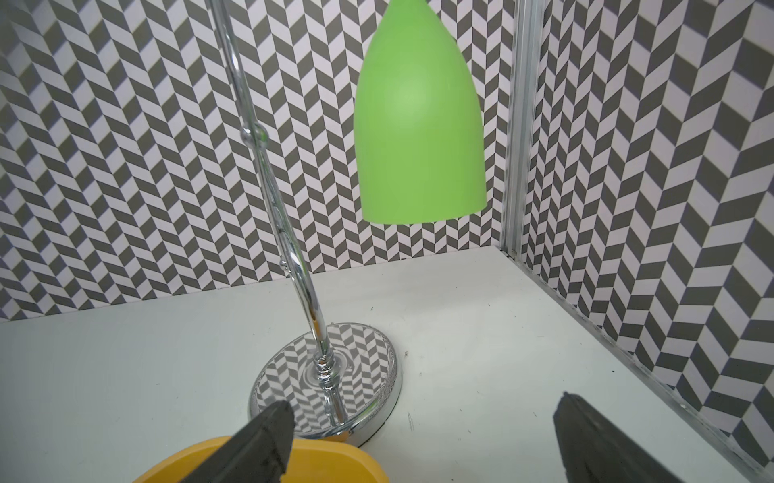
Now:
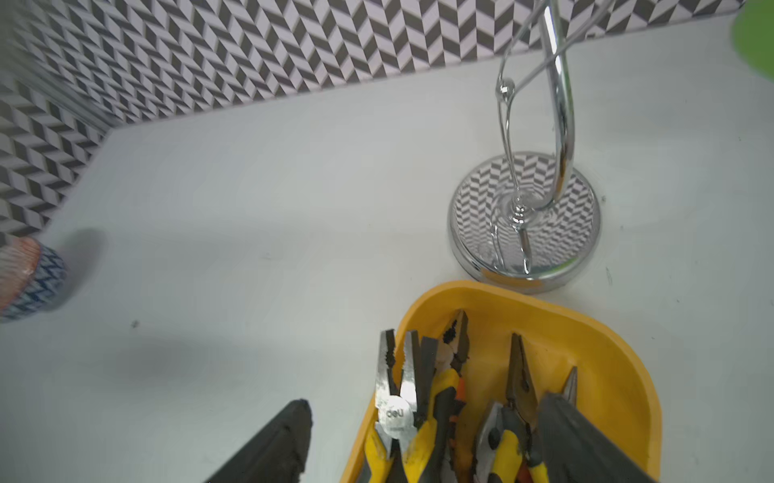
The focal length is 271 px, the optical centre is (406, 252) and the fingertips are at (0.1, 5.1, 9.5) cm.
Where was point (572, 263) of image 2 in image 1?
[372, 408]
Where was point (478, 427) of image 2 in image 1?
out of view
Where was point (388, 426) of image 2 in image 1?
out of view
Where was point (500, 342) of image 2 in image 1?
out of view
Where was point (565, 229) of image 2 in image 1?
[367, 378]
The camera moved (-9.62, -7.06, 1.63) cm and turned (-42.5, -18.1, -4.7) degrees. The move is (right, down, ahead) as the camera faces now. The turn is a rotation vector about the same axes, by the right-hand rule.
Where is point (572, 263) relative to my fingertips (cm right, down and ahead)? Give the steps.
Same point in image 1: (372, 408)
Lens distortion: small
With the camera's turn undone = (372, 408) rotated by (42.5, 18.1, 4.7) degrees = (458, 191)
Parallax in x = 458 - 572 = -114 px
Pixels from centre = 458 - 406 = 52 px
Depth = (focal length * move right - pixels from centre * move ahead) / parallax = (271 * (-9.62) - 52 * 1.63) / (-114) = (-2607.02 - 84.76) / (-114) = -2691.78 / (-114) = 23.6 cm
Right of the camera: about 14.4 cm
Down from the camera: about 0.8 cm
Offset = (right, down, depth) - fingertips = (14.4, 0.8, 23.6) - (0.1, 5.1, 9.5) = (14.3, -4.3, 14.1) cm
Between the fingers? no
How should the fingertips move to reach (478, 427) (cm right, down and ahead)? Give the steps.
Same point in image 1: out of view, so can't triangulate
Depth: about 20.0 cm
Right of the camera: about 5.3 cm
Down from the camera: about 12.1 cm
Offset = (right, down, depth) - fingertips = (5.3, 12.1, 20.0) - (0.1, 5.1, 9.5) = (5.2, 7.0, 10.5) cm
Between the fingers? no
